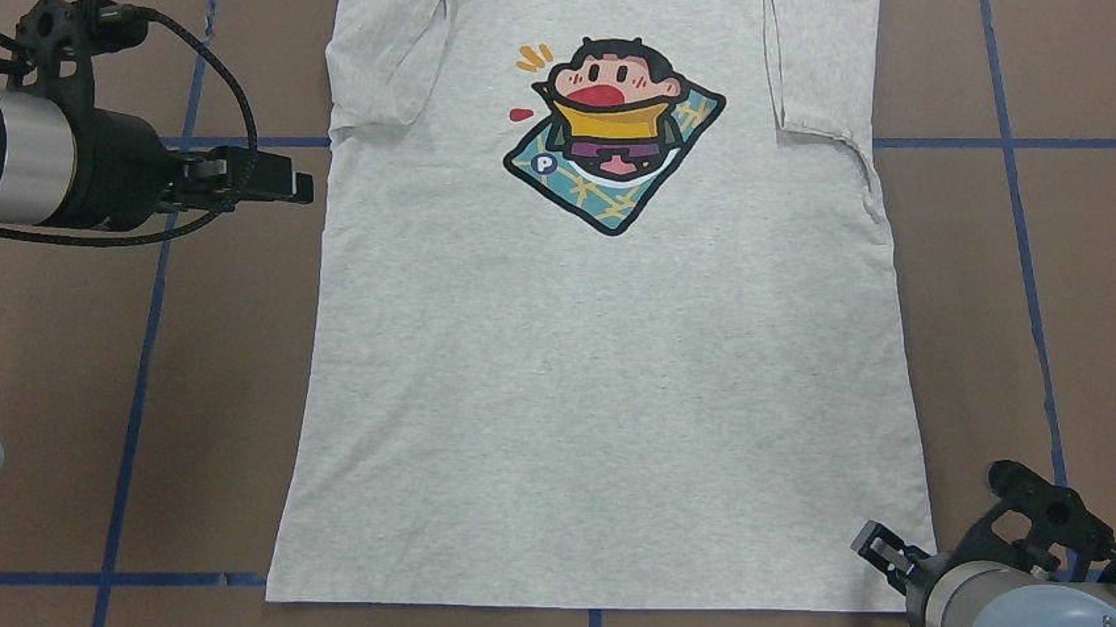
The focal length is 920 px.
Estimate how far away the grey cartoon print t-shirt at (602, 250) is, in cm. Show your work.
Actual size ≈ 53.7 cm
Endpoints: (313, 243), (891, 257)
Apparent size = √((891 − 313)² + (257 − 243)²) = 578 px
Distance from the camera = focal length × actual size / apparent size = 920 × 53.7 / 578 = 85.5 cm
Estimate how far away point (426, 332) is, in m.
0.828
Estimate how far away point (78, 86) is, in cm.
52.8
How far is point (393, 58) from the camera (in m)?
0.924
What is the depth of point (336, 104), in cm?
89.9
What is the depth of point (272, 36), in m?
0.938
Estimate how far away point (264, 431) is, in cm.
79.5
